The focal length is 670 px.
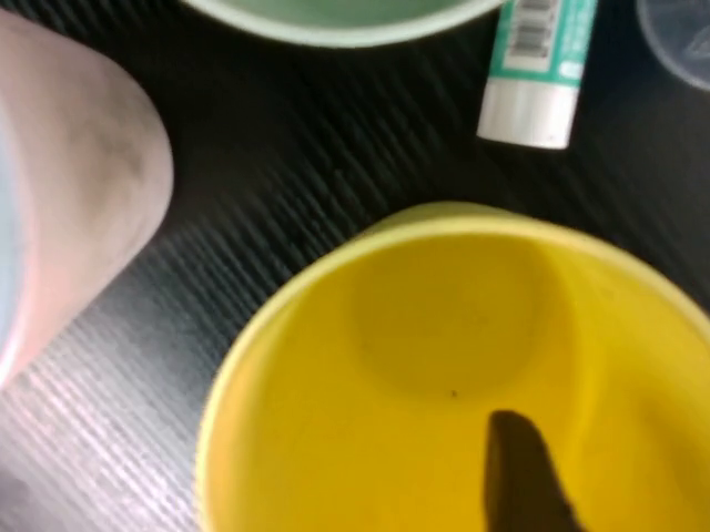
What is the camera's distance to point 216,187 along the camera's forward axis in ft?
0.582

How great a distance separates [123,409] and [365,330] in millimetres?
76

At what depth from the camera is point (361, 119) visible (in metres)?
0.169

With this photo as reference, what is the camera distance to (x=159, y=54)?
16.8cm

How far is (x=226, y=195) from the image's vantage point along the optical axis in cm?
17.8

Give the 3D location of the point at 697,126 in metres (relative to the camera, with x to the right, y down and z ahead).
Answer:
(0.084, -0.035, 0.162)

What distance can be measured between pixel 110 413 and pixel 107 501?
0.029 metres

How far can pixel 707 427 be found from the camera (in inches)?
4.28

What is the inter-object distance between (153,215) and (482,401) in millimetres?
98

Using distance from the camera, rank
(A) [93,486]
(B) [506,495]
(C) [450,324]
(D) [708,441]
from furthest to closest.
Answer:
(A) [93,486], (C) [450,324], (D) [708,441], (B) [506,495]

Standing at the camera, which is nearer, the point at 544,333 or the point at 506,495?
the point at 506,495

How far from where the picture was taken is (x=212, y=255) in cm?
18.4

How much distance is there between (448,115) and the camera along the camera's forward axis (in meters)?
0.166

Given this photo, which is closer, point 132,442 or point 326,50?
point 326,50

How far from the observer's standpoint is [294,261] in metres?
0.181

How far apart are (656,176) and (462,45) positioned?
0.189 feet

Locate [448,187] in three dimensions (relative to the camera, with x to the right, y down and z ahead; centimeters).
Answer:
(2.6, -2.2, 17.1)

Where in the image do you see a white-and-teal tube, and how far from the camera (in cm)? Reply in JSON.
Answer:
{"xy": [534, 69], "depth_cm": 15.6}
